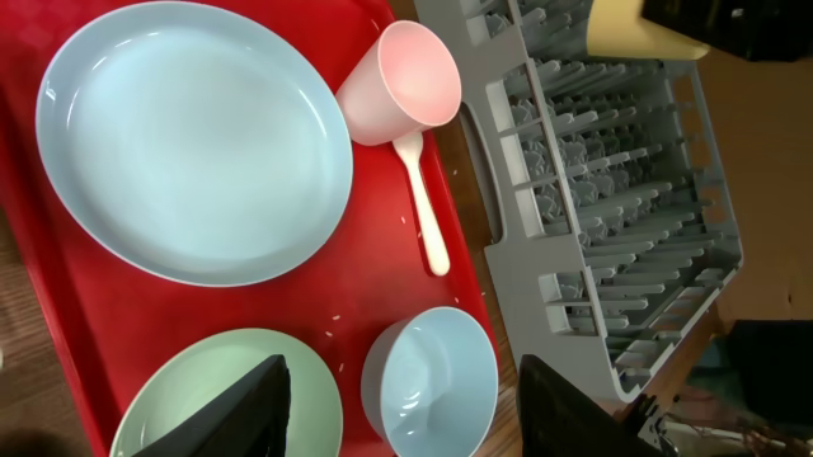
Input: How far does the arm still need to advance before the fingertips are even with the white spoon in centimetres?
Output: about 30.1cm
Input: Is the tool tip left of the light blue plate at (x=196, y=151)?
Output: no
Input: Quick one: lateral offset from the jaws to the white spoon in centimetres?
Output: right by 0.6cm
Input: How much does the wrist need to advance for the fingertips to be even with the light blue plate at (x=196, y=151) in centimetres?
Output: about 19.2cm
